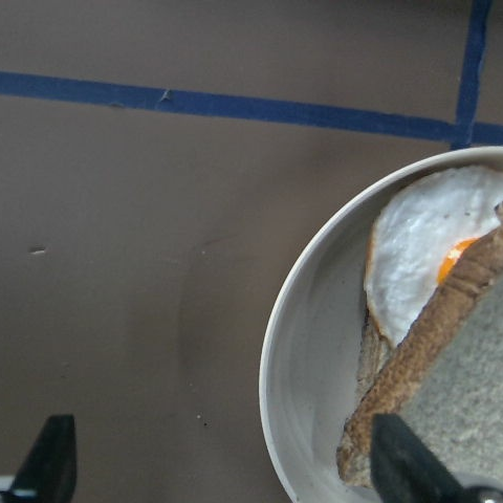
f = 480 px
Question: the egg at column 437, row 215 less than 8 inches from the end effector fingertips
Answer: yes

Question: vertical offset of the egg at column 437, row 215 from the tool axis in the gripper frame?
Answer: up 2.7 inches

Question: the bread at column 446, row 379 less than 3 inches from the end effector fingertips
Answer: no

